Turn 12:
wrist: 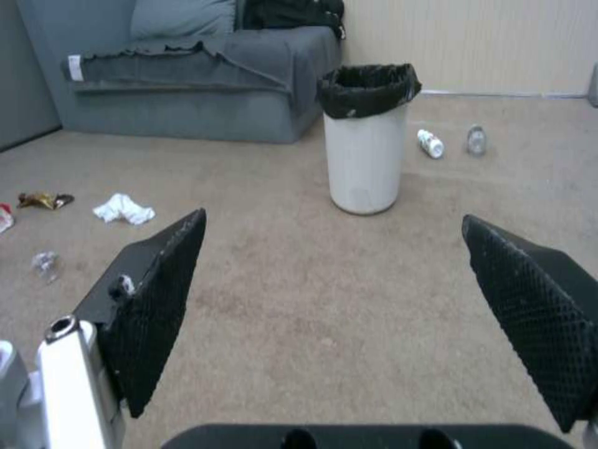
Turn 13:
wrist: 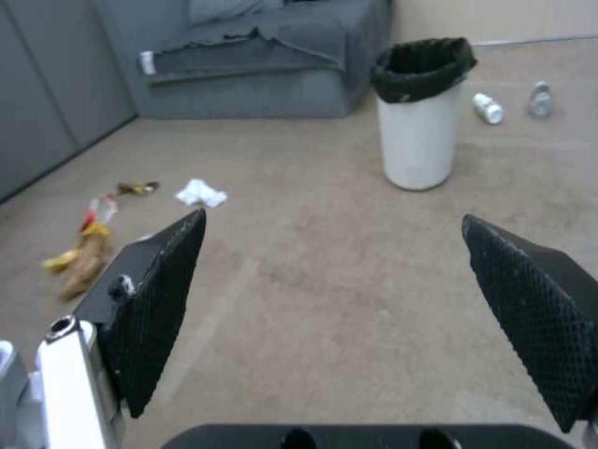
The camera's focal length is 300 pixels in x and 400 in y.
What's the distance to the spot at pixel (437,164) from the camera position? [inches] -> 33.4
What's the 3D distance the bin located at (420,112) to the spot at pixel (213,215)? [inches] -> 26.6
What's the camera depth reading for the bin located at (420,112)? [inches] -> 30.6
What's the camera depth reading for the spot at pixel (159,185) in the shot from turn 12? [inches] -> 43.4
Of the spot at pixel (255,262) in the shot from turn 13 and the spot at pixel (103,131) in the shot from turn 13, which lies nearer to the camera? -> spot at pixel (255,262) in the shot from turn 13
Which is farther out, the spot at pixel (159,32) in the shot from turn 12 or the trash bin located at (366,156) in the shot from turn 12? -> spot at pixel (159,32) in the shot from turn 12
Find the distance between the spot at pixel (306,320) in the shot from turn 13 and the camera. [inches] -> 26.6
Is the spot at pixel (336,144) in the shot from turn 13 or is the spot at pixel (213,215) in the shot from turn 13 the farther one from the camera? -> spot at pixel (336,144) in the shot from turn 13
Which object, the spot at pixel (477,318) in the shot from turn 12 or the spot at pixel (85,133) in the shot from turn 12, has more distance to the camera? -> spot at pixel (85,133) in the shot from turn 12
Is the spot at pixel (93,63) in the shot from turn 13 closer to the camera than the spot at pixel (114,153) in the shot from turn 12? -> no
